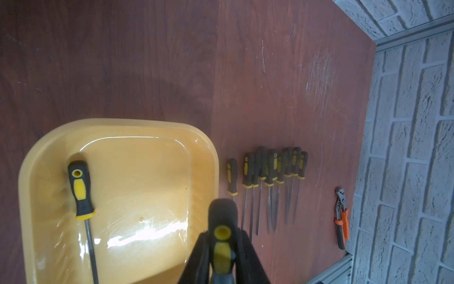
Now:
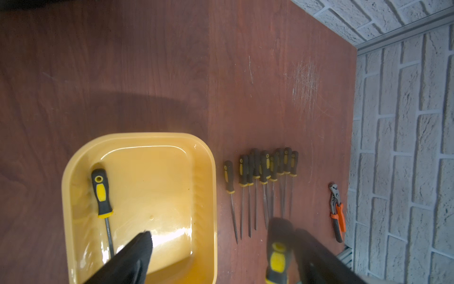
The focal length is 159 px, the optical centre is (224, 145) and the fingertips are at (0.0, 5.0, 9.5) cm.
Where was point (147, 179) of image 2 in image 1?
[138, 175]
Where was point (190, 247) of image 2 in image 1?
[184, 253]
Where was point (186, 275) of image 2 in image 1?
out of view
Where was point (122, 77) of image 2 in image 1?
[111, 50]
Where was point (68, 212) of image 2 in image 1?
[27, 213]
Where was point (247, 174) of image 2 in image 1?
[252, 174]
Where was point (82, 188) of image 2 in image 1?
[55, 183]
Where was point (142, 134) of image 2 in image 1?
[134, 121]
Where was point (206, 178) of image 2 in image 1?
[206, 177]
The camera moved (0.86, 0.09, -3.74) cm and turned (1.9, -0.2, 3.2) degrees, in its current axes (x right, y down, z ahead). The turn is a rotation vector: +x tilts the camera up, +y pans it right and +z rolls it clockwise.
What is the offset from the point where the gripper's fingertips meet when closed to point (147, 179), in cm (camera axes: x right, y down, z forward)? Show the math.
Match in image 1: (138, 175)
Lens distortion: small
Without the rotation = (138, 175) rotated by (-1.9, 0.2, -3.2) degrees = (140, 185)
Parallax in x = 140 - 147 = -7 px, too small to triangulate
Depth ≈ 24.7 cm
Right of the camera ≈ -11.9 cm
Down from the camera ≈ 5.0 cm
Offset = (right, down, depth) - fingertips = (-11.9, 5.0, 24.7) - (0.0, 5.0, 9.5) = (-11.9, 0.0, 15.2) cm
Would closing now pinch that exact spot? no
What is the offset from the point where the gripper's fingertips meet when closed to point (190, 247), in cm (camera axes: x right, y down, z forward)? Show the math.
Match in image 1: (184, 253)
Lens distortion: small
Without the rotation = (184, 253) rotated by (-1.9, 0.2, -3.2) degrees = (190, 263)
Parallax in y = 263 - 247 = 16 px
Pixels from centre = 263 - 145 = 118 px
Depth = (focal length * move down - pixels from centre * move ahead) / parallax = (159 * 0.09 - 118 * (-3.74)) / 16 = (14.31 - (-441.32)) / 16 = 455.63 / 16 = 28.5 cm
Right of the camera ≈ -6.0 cm
Down from the camera ≈ 17.1 cm
Offset = (right, down, depth) - fingertips = (-6.0, 17.1, 28.5) - (0.0, 5.0, 9.5) = (-6.0, 12.1, 19.0) cm
Would closing now pinch that exact spot? no
